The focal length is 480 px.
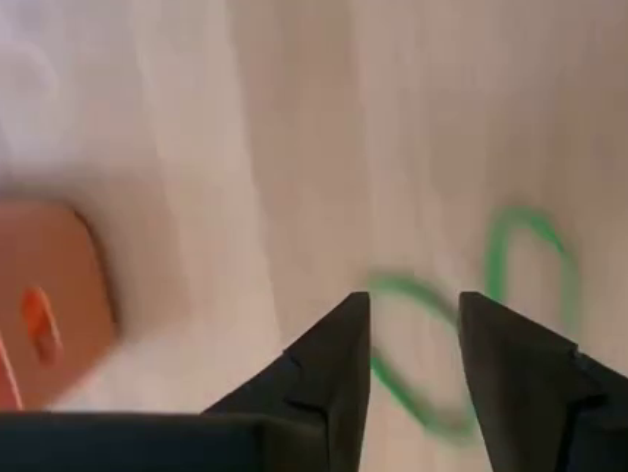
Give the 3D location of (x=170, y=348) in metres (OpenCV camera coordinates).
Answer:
(-0.071, 0.056, 0.247)

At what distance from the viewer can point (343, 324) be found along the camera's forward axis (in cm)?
8.6

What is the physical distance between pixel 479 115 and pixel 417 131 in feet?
0.068

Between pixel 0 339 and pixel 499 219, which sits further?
pixel 0 339

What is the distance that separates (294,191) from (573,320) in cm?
11.0

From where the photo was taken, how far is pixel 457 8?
138 mm

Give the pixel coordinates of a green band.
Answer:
(532, 270)

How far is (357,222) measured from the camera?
0.579ft

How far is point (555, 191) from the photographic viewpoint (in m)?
0.141

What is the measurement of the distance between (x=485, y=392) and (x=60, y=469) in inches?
2.82

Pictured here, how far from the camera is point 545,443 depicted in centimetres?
6.3

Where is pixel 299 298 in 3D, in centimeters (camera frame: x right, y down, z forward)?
(-0.6, 2.6, 20.0)

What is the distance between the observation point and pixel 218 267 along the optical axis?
0.705ft

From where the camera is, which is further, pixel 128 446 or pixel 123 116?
pixel 123 116

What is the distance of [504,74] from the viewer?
5.42 inches

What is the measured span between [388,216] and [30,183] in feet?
0.615

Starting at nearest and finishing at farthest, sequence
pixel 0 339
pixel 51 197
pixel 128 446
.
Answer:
pixel 128 446
pixel 0 339
pixel 51 197

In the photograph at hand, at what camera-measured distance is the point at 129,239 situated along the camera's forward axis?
0.768 ft
